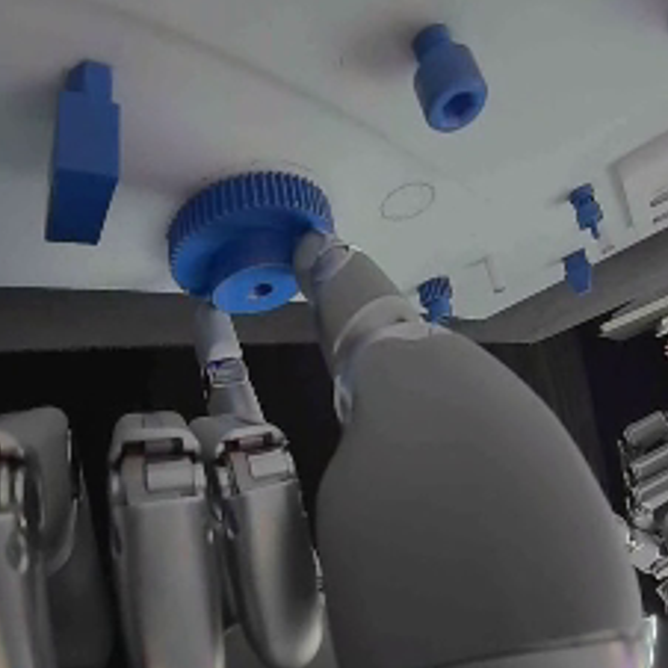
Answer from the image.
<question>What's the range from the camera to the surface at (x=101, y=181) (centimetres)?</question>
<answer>It's 6.5 centimetres away.</answer>
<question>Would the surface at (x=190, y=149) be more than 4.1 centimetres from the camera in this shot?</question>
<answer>Yes</answer>
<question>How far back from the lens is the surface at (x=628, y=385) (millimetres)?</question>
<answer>2426 millimetres from the camera.</answer>
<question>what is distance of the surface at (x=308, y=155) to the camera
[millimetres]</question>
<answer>That's 112 millimetres.</answer>
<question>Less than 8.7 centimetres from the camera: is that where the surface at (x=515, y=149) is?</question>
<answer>No</answer>
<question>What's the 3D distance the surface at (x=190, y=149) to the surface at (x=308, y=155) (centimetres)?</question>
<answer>Around 3.4 centimetres.</answer>
